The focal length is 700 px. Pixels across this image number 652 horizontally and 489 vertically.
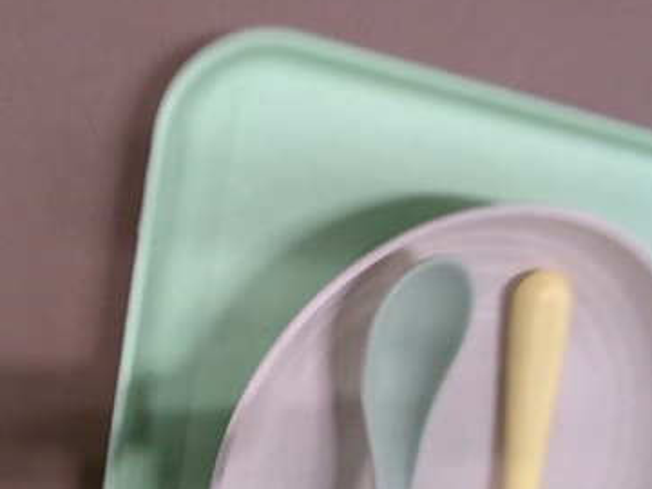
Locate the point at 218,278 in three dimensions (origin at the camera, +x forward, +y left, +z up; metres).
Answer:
(0.210, 0.032, -0.010)

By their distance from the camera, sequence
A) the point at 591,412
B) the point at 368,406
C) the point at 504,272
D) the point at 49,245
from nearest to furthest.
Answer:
1. the point at 49,245
2. the point at 368,406
3. the point at 504,272
4. the point at 591,412

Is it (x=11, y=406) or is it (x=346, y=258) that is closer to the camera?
(x=11, y=406)

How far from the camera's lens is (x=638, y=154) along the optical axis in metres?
0.27

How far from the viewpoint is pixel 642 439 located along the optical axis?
27.6 cm

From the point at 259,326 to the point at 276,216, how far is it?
35 millimetres

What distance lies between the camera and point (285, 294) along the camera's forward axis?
0.22 meters

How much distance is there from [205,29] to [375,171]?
67 mm

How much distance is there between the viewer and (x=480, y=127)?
0.782ft

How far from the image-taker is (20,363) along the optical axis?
0.646 feet

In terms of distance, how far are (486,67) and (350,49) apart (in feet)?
0.18

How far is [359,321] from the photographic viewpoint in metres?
0.22

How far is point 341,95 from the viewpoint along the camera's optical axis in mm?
217

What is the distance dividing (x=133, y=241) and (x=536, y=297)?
0.447 ft

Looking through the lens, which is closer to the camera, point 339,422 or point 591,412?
point 339,422

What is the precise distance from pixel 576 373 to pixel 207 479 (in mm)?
143

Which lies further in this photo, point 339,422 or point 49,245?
point 339,422

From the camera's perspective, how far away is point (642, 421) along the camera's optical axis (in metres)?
0.28

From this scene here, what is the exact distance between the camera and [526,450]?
0.829ft

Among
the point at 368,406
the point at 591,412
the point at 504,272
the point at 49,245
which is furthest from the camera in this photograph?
the point at 591,412

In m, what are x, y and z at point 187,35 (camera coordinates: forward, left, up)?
(0.200, 0.038, 0.058)

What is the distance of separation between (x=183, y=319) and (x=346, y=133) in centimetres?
7.5

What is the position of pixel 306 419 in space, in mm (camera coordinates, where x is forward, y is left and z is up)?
(222, 6, -56)
